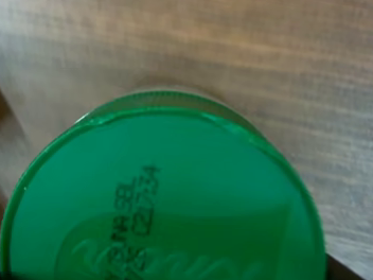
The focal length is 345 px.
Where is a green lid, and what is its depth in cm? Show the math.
Pixel: (163, 218)
Edge pixels: (9, 202), (312, 202)
Size in pixels = 312 - 9 = 303 px
True size: about 5.8 cm
Depth = focal length * true size / size in pixels = 345 * 5.8 / 303 = 6.6 cm
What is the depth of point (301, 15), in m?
0.141
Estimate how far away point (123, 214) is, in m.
0.065
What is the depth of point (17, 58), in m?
0.146
